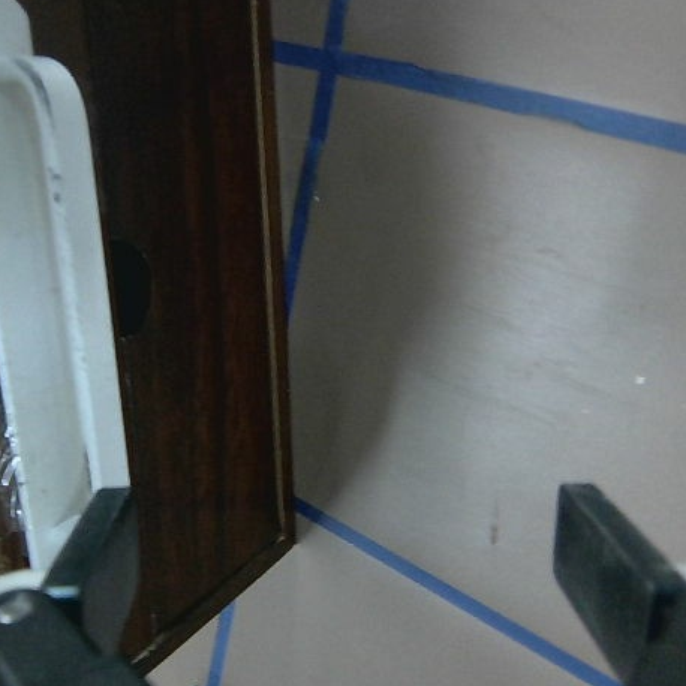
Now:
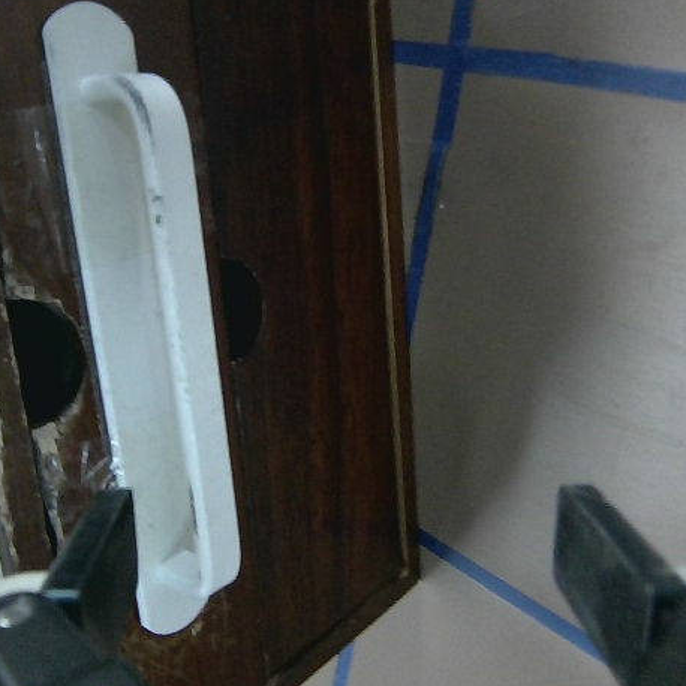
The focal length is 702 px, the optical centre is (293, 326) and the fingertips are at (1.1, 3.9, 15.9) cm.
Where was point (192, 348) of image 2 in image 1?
[88, 321]
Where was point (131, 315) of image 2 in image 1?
[27, 289]
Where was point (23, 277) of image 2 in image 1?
out of view
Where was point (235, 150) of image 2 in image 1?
[125, 136]
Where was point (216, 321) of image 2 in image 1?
[111, 296]
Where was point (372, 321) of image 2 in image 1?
[253, 303]
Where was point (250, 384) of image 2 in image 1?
[139, 359]
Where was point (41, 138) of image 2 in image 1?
out of view
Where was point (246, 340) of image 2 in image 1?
[136, 317]
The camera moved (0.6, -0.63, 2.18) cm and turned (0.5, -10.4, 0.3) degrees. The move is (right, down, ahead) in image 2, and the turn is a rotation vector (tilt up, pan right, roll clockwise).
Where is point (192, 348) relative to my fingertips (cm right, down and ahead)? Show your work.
Match in image 1: (88, 321)
Lens distortion: small
Without the rotation = (88, 321) rotated by (-0.5, 10.4, -0.3) degrees = (221, 328)
Parallax in x = 221 − 192 = 29 px
Pixels from centre = 221 − 293 = -72 px
Depth = (focal length × move right − pixels from centre × move ahead) / parallax = (702 × 0.6 − (-72) × 2.18) / 29 = (421.2 − (-156.96)) / 29 = 578.16 / 29 = 19.9 cm
Right of the camera = (x − centre x) × depth / focal length = (192 − 293) × 19.9 / 702 = -2.9 cm
Down from the camera = (y − centre y) × depth / focal length = (348 − 326) × 19.9 / 702 = 0.6 cm
From the fingertips = (right, down, depth) − fingertips = (-2.9, 0.6, 19.9) − (1.1, 3.9, 15.9) = (-4.0, -3.3, 4.0) cm
Would the fingertips close on that exact spot? no
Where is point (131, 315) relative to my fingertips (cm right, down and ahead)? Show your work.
Match in image 1: (27, 289)
Lens distortion: small
Without the rotation = (27, 289) rotated by (-0.5, 10.4, -0.3) degrees = (165, 298)
Parallax in x = 165 − 131 = 34 px
Pixels from centre = 165 − 293 = -128 px
Depth = (focal length × move right − pixels from centre × move ahead) / parallax = (702 × 0.6 − (-128) × 2.18) / 34 = (421.2 − (-279.04)) / 34 = 700.24 / 34 = 20.6 cm
Right of the camera = (x − centre x) × depth / focal length = (131 − 293) × 20.6 / 702 = -4.8 cm
Down from the camera = (y − centre y) × depth / focal length = (315 − 326) × 20.6 / 702 = -0.3 cm
From the fingertips = (right, down, depth) − fingertips = (-4.8, -0.3, 20.6) − (1.1, 3.9, 15.9) = (-5.9, -4.2, 4.7) cm
Would the fingertips close on that exact spot? no
